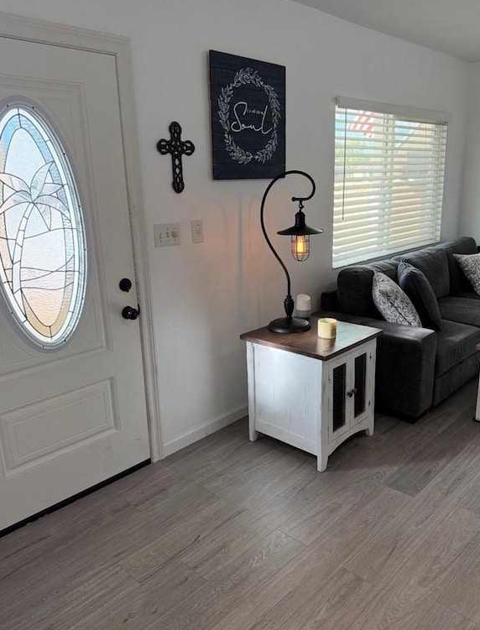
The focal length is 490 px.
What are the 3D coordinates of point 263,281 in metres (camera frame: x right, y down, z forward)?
(0.15, -0.21, 3.07)

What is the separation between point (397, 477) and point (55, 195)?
2.08 meters

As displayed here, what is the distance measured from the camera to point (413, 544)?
1.99m

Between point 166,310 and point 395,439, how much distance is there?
1495 mm

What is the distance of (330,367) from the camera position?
2.41 metres

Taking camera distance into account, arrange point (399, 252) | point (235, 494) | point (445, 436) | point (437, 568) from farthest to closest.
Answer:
point (399, 252) > point (445, 436) > point (235, 494) > point (437, 568)

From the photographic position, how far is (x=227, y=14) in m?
2.55

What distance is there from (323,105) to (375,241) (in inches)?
49.5

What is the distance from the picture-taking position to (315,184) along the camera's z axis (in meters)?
3.28

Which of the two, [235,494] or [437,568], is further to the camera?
[235,494]

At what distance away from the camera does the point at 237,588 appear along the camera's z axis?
1.82m

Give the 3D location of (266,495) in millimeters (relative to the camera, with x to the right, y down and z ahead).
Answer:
(128, 868, 2350)

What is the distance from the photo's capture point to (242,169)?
2.75 meters

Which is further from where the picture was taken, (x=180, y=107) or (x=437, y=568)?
(x=180, y=107)

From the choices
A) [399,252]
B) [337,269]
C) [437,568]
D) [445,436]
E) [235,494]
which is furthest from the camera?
[399,252]

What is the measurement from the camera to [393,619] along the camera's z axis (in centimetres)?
167

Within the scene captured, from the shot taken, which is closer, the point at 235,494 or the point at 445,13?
the point at 235,494

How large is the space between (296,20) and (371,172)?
51.0 inches

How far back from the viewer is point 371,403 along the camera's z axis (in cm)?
279

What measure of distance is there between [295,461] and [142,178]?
165 centimetres

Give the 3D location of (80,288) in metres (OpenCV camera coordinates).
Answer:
(-0.71, -0.12, 2.20)

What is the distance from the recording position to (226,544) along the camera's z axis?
2047 millimetres

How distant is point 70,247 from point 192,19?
1290 millimetres
